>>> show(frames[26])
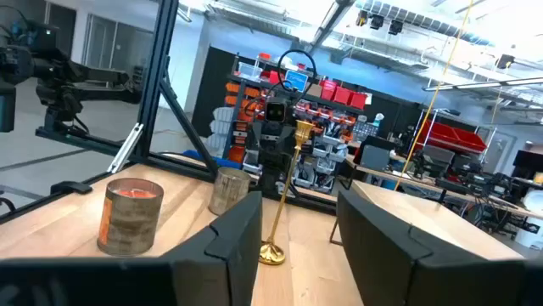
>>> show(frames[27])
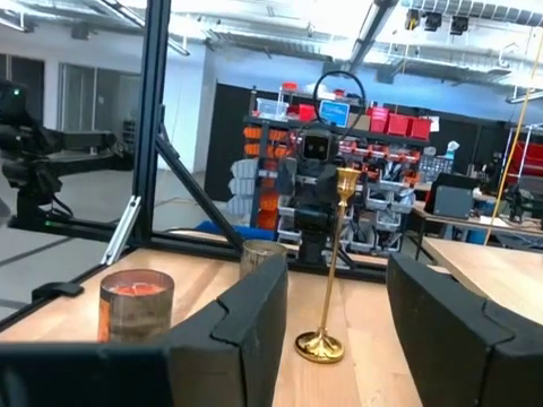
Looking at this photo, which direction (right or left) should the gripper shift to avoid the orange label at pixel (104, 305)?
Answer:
Right
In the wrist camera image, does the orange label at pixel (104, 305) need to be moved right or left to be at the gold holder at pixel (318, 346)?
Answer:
Right
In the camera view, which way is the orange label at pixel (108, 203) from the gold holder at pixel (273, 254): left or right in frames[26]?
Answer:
Left
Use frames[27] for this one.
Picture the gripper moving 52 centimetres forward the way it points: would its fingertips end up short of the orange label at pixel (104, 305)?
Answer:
No
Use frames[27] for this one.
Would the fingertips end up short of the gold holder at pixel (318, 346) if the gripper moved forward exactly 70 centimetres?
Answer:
No
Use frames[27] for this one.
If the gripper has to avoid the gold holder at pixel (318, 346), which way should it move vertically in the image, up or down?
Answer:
Up
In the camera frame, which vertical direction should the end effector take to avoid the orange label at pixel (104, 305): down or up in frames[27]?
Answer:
Up
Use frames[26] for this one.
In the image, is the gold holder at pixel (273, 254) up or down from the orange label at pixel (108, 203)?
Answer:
Down
